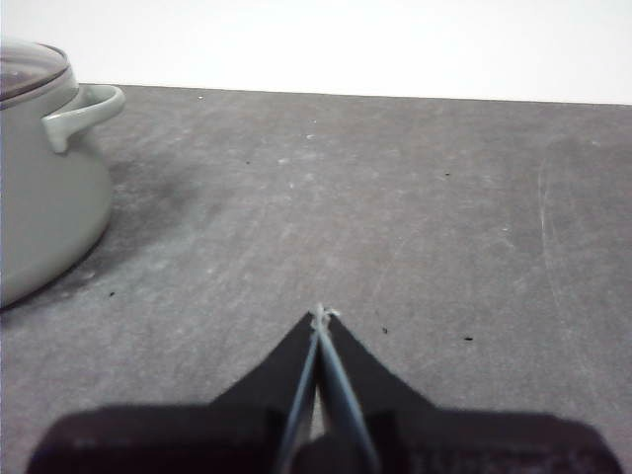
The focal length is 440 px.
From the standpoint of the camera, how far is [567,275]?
1.103 feet

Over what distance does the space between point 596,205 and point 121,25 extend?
2.412ft

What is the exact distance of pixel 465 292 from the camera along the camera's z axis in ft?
1.051

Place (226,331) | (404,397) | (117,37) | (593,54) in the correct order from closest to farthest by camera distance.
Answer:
(404,397) → (226,331) → (593,54) → (117,37)

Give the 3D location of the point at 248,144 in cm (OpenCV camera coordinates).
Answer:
(-9.4, -11.3, 55.4)

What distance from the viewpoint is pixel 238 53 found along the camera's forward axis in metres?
0.727

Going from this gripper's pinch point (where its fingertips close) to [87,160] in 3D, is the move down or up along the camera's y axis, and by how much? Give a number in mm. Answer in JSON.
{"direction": "up", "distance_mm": 79}

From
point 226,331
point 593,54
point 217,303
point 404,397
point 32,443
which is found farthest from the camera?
point 593,54

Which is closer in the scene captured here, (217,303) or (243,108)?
(217,303)

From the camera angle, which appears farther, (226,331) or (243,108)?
(243,108)

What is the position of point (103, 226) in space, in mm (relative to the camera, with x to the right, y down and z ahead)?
(-173, -7, 350)

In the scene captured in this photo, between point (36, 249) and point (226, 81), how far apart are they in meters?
0.541

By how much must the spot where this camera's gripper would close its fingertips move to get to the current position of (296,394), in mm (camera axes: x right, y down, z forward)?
(-5, 4, -50)

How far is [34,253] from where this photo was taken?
0.288 meters

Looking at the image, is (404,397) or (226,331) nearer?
(404,397)

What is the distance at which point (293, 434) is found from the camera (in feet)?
0.273

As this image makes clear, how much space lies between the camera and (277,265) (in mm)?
349

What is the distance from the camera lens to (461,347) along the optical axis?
0.278m

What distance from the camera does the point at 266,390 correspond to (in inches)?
3.29

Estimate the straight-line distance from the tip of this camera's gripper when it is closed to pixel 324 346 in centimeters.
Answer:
2.5

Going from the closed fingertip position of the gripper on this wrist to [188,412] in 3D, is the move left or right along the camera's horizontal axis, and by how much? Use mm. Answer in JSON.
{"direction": "left", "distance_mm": 17}

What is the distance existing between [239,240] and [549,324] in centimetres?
24.2

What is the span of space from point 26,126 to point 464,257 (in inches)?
12.44

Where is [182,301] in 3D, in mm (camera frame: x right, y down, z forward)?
(-100, 47, 314)

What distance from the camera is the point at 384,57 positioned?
2.280 feet

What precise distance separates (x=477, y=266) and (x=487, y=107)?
413 mm

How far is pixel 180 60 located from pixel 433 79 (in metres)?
0.417
